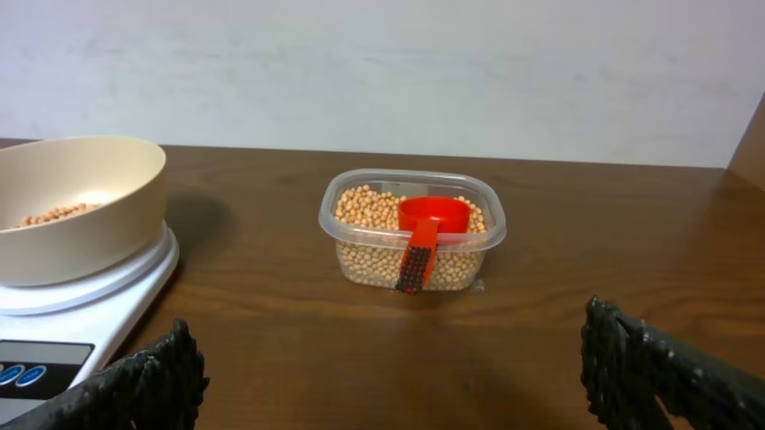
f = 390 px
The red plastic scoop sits 238 millimetres from the gripper's fingertips.
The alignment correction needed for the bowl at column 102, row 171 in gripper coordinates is 271 millimetres left and 47 millimetres down.
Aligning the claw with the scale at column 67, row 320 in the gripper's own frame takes 227 millimetres left and 116 millimetres down.
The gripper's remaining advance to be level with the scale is 148 millimetres.
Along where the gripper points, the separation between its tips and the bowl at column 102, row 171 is 283 millimetres.
